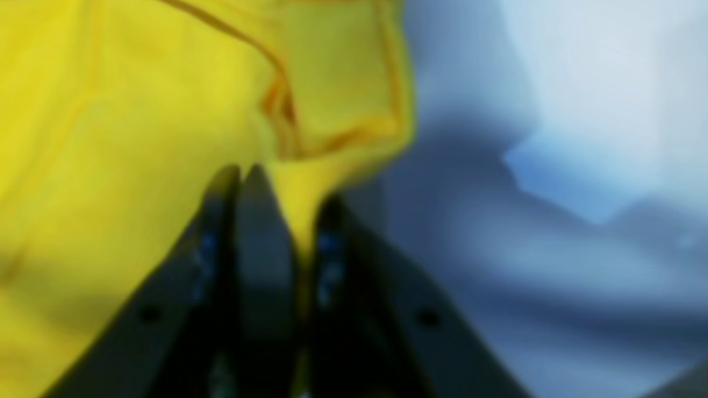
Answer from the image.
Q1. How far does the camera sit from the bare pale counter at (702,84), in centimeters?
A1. 13

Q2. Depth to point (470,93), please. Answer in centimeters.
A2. 14

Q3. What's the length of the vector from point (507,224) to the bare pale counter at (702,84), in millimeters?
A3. 43

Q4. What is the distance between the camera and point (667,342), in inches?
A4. 6

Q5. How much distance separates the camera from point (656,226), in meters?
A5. 0.14

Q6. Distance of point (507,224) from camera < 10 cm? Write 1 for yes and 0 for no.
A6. 0

